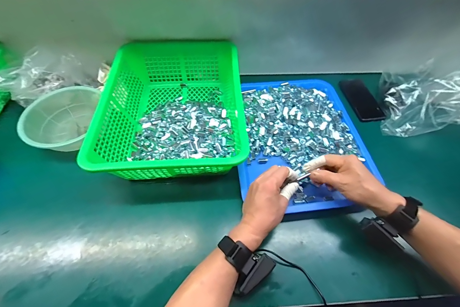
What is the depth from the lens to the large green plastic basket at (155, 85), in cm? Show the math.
Edge pixels: (79, 149), (249, 149)
True span parallel to the image plane: about 41.0 cm
Span in pixels = 249 - 79 = 170 px
Focal length: about 230 px
Depth = focal length * true span / span in pixels = 230 * 41.0 / 170 = 55.5 cm
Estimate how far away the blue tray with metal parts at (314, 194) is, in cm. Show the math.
Edge pixels: (238, 179), (383, 180)
True span parallel to the image plane: about 35.7 cm
Span in pixels = sqrt((383 - 238)^2 + (180 - 179)^2) = 145 px
Depth = focal length * true span / span in pixels = 230 * 35.7 / 145 = 56.6 cm
